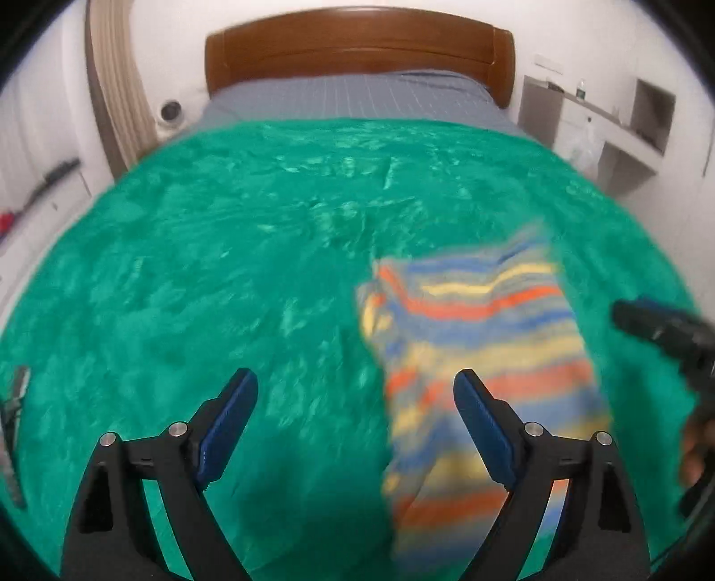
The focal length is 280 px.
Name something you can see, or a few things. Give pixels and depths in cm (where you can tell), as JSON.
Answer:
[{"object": "headboard", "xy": [357, 48]}, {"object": "soft knit striped garment", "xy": [483, 339], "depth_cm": 21.1}, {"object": "plush green blanket", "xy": [223, 267], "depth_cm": 27.6}]

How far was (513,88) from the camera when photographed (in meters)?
1.170

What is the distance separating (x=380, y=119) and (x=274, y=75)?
2.948ft

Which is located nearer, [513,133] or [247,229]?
[247,229]

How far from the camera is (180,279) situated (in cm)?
26.6

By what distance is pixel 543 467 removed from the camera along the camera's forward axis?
50 mm

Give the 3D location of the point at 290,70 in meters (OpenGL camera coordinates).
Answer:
(-0.343, 1.211, -1.075)

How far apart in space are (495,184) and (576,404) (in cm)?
39.4

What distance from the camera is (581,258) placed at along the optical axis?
0.285m

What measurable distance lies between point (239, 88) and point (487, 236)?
147.7 cm

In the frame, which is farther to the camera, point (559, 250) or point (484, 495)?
point (559, 250)

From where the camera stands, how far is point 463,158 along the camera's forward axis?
0.498 m

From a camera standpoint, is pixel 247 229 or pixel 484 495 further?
pixel 247 229

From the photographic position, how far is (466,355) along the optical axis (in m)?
0.202

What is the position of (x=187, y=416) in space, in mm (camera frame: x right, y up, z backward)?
(-128, -91, -169)

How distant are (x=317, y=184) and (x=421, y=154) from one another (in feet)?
0.820

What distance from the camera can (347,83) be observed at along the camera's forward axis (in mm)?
994

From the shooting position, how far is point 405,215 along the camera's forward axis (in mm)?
337
